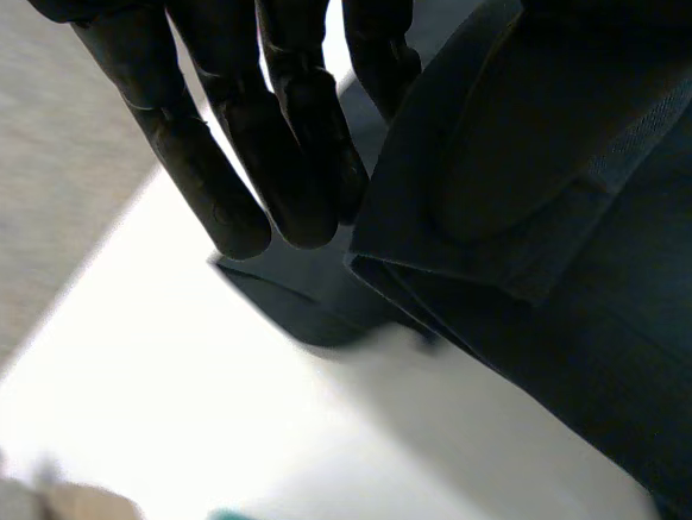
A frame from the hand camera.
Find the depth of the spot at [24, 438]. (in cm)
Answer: 46.2 centimeters
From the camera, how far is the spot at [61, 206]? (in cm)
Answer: 57.6 centimeters
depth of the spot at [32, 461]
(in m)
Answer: 0.429 meters
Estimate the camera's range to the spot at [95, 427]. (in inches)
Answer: 15.4 inches
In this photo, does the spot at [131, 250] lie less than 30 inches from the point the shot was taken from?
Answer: Yes
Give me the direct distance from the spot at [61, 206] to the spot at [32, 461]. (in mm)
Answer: 295 millimeters
